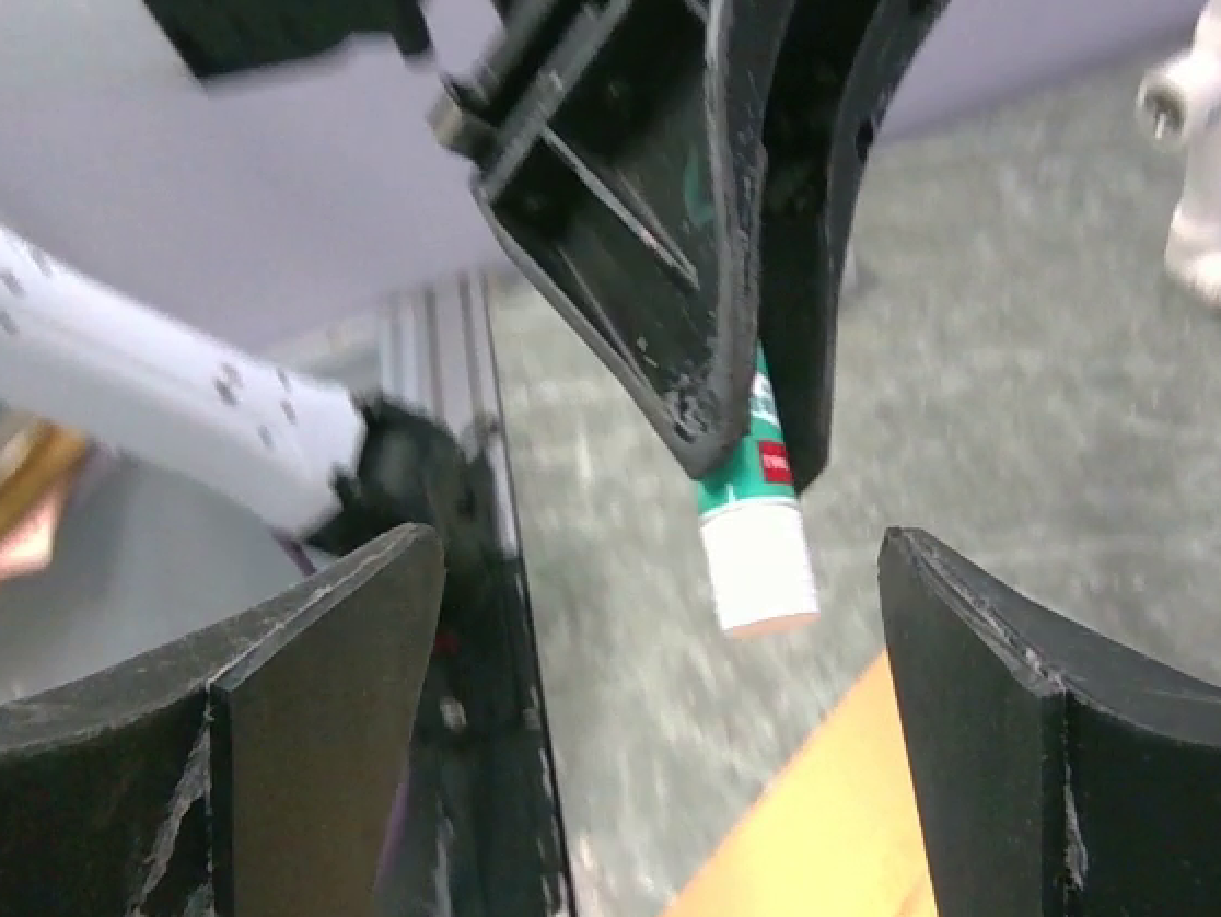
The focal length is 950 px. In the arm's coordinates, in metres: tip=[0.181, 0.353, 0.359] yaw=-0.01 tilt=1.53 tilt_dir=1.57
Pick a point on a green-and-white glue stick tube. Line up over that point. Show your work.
Green-and-white glue stick tube: at (753, 541)
Where the gripper would land: (707, 631)
Offset right in the picture ≈ 0.010 m
Offset up in the picture ≈ 0.013 m
Picture right, in the arm's axes = (cos(yaw), sin(yaw)) = (cos(-0.01), sin(-0.01)) = (1.000, -0.010)
Picture up, in the arm's axes = (-sin(yaw), cos(yaw)) = (0.010, 1.000)
Move = offset right × picture right + offset up × picture up = 0.010 × (1.000, -0.010) + 0.013 × (0.010, 1.000) = (0.010, 0.013) m
New position = tip + move = (0.181, 0.353) + (0.010, 0.013) = (0.191, 0.366) m
Length of the move = √(0.010² + 0.013²) = 0.016 m
Lined up already (within 0.02 m)? 0.016 < 0.02, so yes
